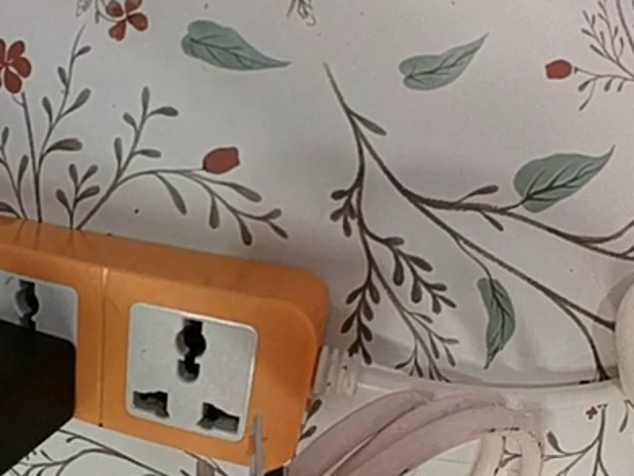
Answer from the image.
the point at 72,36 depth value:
155 mm
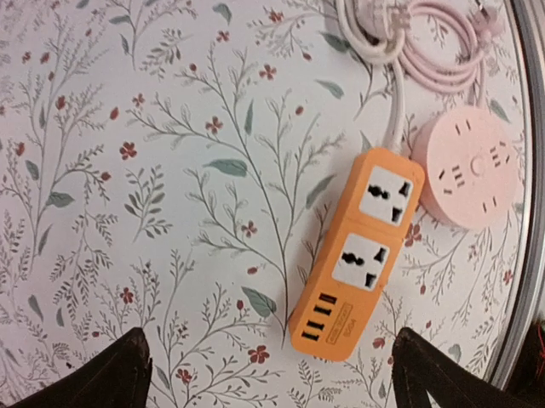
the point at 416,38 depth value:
220 mm
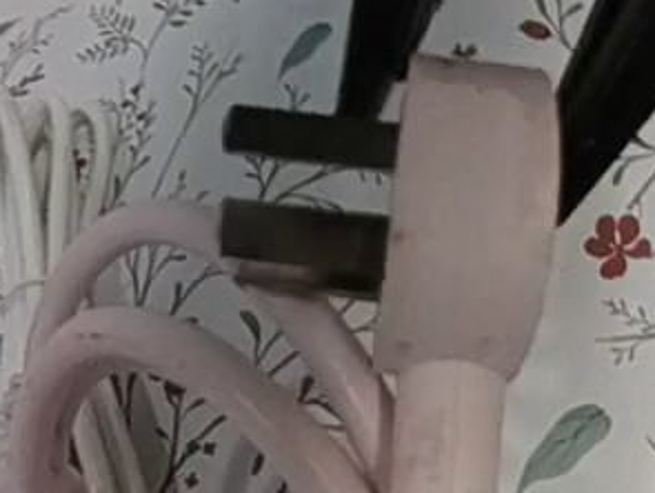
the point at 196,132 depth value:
252 mm
